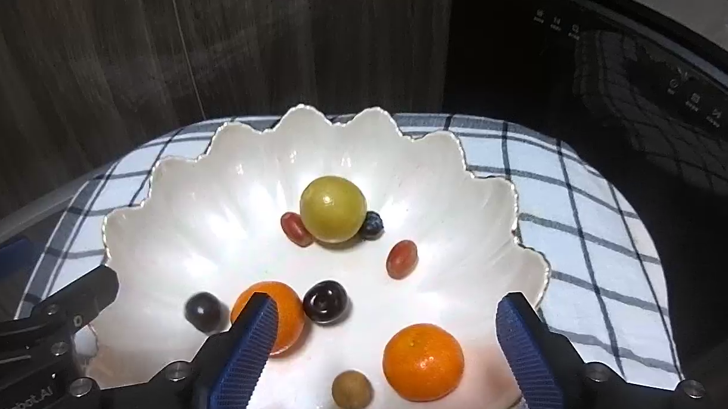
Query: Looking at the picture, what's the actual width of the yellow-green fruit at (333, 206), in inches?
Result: About 1.8 in
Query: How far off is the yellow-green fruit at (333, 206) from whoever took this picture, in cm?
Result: About 24.7 cm
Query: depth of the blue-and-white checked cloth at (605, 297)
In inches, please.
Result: About 9.3 in
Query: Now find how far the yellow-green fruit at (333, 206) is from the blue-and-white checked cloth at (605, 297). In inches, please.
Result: About 8.4 in
